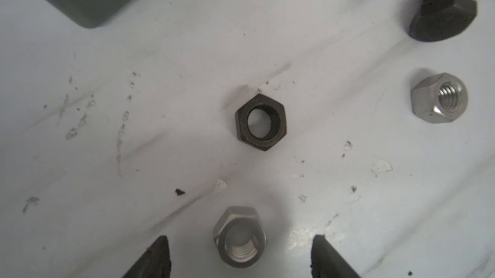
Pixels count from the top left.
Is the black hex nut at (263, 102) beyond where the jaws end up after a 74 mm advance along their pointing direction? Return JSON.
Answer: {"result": false}
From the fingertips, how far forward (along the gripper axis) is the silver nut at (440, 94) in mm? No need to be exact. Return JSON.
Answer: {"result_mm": 50}
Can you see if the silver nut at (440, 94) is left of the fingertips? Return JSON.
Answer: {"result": false}
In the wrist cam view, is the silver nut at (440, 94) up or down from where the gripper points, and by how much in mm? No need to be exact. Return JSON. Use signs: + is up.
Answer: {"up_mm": 53}
